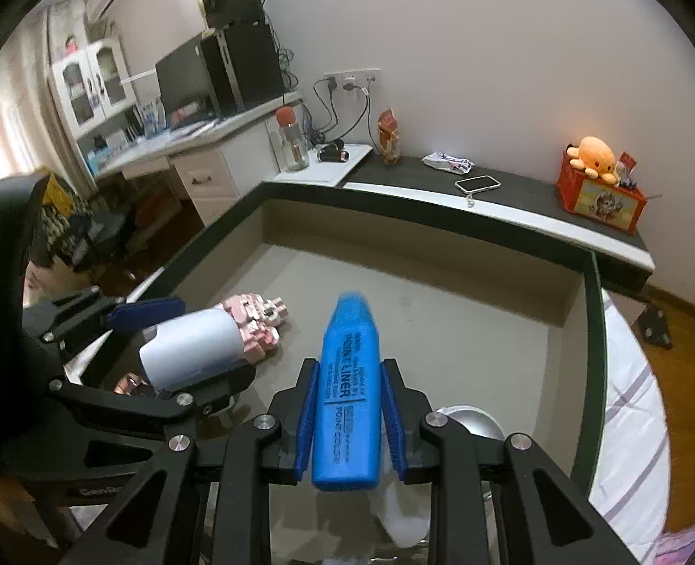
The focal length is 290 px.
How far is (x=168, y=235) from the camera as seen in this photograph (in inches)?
71.91

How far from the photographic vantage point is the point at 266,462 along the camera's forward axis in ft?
0.204

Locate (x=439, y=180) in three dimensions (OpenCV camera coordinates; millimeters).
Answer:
(327, -366, 936)

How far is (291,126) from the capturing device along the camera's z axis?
3.044ft

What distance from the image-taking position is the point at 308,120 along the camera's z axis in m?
1.140

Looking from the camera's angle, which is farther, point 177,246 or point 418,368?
point 177,246

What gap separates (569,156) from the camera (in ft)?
2.209

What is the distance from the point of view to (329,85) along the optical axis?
99.3 cm

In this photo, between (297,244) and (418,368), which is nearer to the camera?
(418,368)

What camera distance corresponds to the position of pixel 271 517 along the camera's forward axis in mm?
111

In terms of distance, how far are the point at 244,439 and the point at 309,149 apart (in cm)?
128.0

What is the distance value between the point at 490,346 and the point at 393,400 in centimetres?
11.1

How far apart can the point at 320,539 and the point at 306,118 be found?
136.1 centimetres

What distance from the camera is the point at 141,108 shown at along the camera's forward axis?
54.97 inches

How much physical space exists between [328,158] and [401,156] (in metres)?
0.310

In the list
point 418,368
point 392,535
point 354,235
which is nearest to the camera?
point 392,535

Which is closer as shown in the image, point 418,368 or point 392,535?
point 392,535

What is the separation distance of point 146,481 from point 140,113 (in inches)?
94.98

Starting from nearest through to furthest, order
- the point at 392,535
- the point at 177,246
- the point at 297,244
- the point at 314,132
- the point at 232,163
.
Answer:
the point at 392,535 < the point at 297,244 < the point at 232,163 < the point at 314,132 < the point at 177,246

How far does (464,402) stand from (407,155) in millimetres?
1162

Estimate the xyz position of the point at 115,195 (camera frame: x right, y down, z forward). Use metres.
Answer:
(-1.645, -0.645, 1.469)

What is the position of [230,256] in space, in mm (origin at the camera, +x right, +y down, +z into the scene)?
(-105, -24, 241)

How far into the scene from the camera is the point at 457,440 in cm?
6.4
